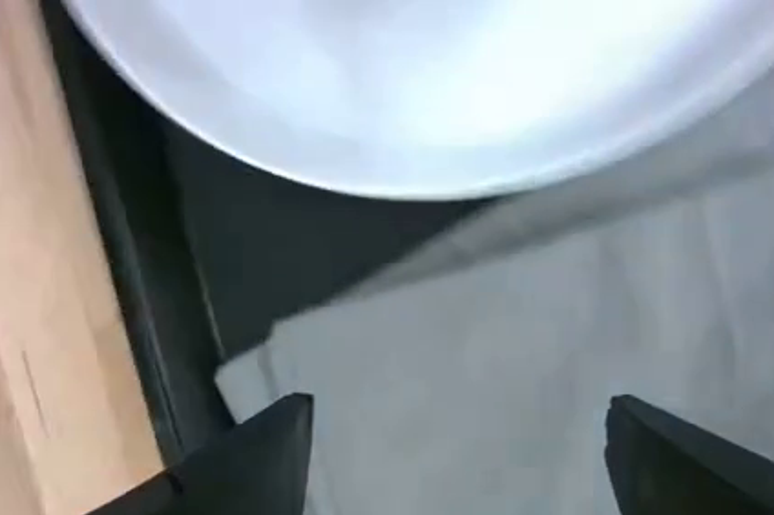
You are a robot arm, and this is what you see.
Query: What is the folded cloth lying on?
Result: a black surface
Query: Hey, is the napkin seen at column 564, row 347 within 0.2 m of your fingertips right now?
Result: yes
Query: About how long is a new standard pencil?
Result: about 19 cm
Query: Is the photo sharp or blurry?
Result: somewhat blurry
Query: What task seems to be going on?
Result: The gripper seems to be reaching for a folded grey cloth.
